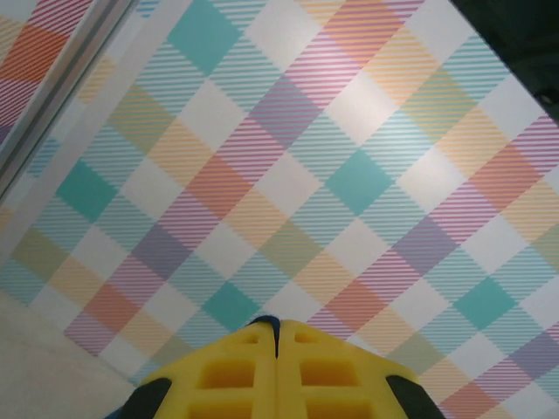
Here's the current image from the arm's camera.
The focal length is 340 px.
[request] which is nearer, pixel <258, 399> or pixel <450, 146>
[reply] pixel <258, 399>
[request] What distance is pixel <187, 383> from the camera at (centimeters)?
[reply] 6.1 centimeters
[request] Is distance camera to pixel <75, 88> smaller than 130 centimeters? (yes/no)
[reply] yes
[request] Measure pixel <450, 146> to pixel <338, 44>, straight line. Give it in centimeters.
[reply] 24.5 centimeters
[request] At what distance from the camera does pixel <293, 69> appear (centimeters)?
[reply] 54.1 centimeters
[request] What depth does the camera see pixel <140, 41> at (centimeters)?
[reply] 54.2 centimeters
